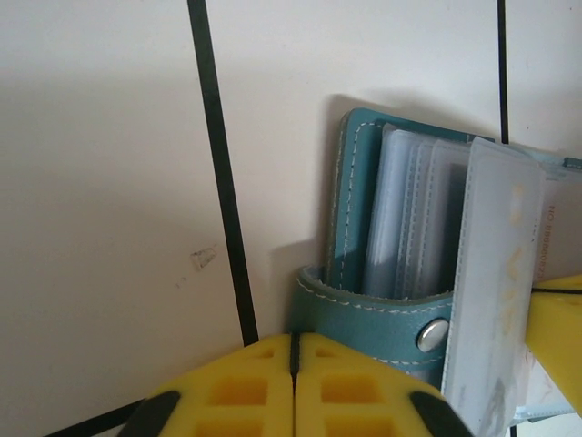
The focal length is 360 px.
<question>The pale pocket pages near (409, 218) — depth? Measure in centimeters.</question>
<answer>9.0 centimeters</answer>
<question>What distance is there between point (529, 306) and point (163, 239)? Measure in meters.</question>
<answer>0.119 meters</answer>
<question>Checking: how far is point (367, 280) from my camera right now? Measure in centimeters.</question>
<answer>9.1 centimeters</answer>
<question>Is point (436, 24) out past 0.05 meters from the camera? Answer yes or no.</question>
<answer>yes</answer>
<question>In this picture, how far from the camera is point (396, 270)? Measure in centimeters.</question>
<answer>9.3 centimeters</answer>
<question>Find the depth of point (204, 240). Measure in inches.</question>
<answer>3.2 inches</answer>
